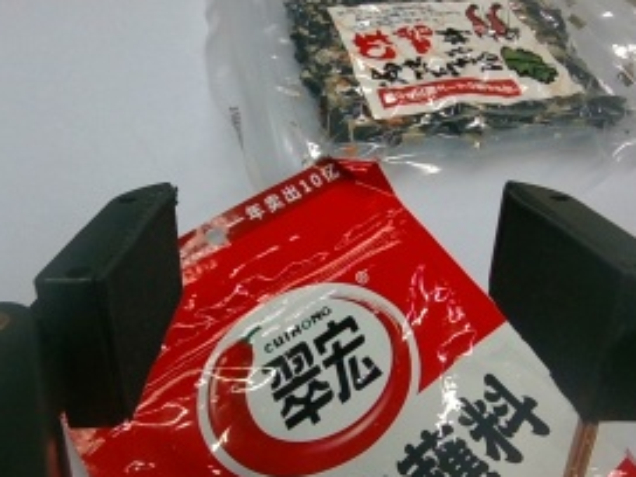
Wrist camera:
Measure the straight-line distance from the surface at [368, 242] to the red packet seen at [361, 382]. 6.0cm.
From where the camera stands, is the surface at [15, 368] or the surface at [12, 279] closer? The surface at [15, 368].
Under 10cm from the camera, the surface at [314, 143]? Return a boolean. False
